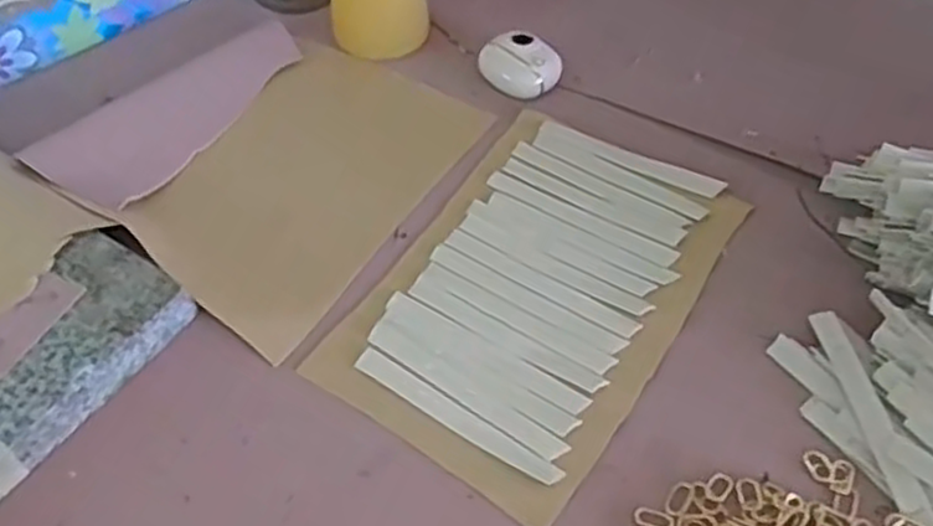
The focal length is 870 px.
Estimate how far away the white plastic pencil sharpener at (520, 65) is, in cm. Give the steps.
Endpoints: (477, 65), (563, 65)
True size ~ 5.7 cm
Apparent size = 563 - 477 = 86 px
Distance = focal length * true size / apparent size = 870 * 5.7 / 86 = 57.7 cm
